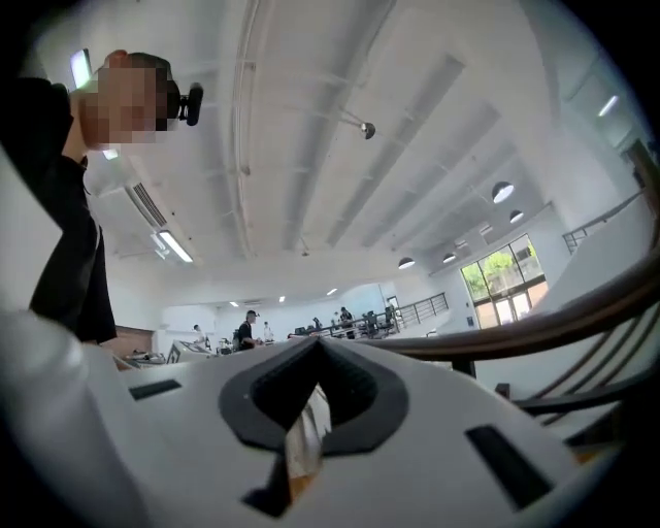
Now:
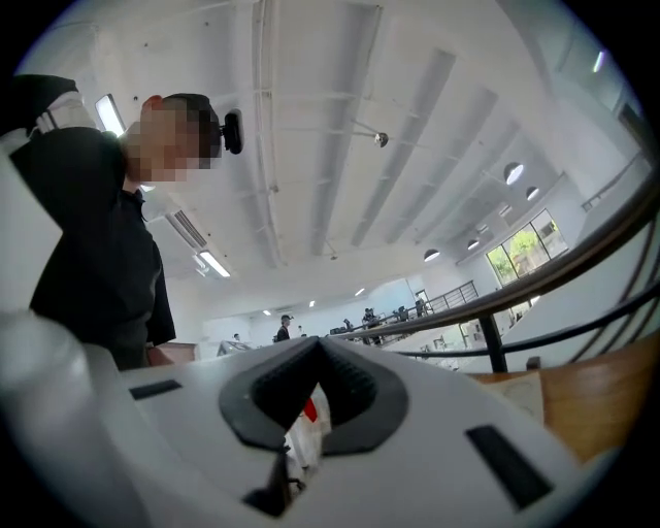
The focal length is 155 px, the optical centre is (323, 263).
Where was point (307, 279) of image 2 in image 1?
[275, 274]
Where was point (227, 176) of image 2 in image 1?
[198, 151]
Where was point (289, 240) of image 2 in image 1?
[259, 230]
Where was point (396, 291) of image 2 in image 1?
[368, 295]
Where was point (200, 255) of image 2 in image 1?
[160, 235]
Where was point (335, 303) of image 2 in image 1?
[304, 301]
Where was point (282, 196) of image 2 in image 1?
[255, 181]
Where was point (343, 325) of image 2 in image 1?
[312, 324]
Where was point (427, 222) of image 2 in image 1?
[406, 229]
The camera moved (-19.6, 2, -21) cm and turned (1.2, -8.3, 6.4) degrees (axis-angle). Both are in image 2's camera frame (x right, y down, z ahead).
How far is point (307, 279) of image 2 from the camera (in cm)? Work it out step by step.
In image 1: (275, 274)
Lens distortion: small
With the camera's turn undone = (275, 274) rotated by (-1.2, 8.3, -6.4) degrees = (300, 281)
Parallax in x = 300 - 307 = -7 px, too small to triangulate
Depth ≈ 473.0 cm
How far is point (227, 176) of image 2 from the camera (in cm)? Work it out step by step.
In image 1: (198, 151)
Lens distortion: too large to triangulate
Depth ≈ 205.8 cm
